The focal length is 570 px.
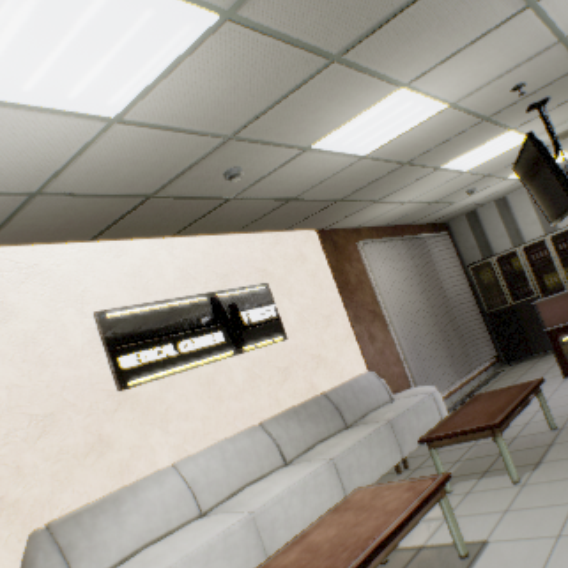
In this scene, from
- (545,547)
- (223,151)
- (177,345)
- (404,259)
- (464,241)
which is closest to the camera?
(545,547)

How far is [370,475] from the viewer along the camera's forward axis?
5802 millimetres

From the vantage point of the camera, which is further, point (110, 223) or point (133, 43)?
point (110, 223)

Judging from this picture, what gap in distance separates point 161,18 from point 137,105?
2.44 ft

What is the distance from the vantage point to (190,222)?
5.84m

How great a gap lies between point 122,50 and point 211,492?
3.75 meters

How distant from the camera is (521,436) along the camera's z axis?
6.09 metres

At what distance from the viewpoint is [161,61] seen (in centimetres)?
296

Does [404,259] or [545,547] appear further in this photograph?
[404,259]

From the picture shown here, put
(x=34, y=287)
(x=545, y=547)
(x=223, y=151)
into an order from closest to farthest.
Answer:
(x=545, y=547)
(x=223, y=151)
(x=34, y=287)

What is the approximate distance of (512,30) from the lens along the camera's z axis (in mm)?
4072

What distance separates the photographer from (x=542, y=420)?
6.41 m

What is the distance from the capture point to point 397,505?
3542 mm

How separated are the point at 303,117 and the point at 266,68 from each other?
3.04 ft

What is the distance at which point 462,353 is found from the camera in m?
10.4

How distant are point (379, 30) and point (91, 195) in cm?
241

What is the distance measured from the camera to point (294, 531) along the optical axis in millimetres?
4748

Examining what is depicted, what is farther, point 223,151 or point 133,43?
point 223,151

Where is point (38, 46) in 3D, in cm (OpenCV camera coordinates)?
(-109, -105, 254)

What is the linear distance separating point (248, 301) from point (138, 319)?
1.59 m

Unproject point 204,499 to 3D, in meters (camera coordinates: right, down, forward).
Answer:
(-0.69, 1.89, 4.94)

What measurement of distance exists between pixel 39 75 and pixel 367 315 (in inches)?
259

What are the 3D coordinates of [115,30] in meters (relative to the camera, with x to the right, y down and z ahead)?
(-0.77, -1.16, 2.61)
